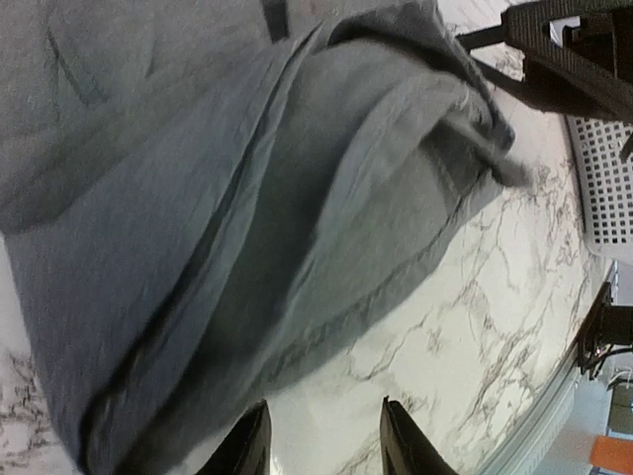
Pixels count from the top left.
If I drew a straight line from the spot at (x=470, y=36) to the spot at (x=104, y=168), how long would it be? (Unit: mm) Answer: About 210 millimetres.
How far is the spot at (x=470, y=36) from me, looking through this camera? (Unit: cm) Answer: 16.8 centimetres or so.
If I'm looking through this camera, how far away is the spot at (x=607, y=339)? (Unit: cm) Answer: Roughly 35.2 centimetres from the viewpoint.
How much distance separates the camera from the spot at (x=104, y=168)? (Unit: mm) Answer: The camera is 93 millimetres from the spot at (x=104, y=168).
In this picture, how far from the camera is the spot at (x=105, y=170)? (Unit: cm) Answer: Its depth is about 9.3 centimetres.
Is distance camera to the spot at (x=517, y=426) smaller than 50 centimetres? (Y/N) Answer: Y
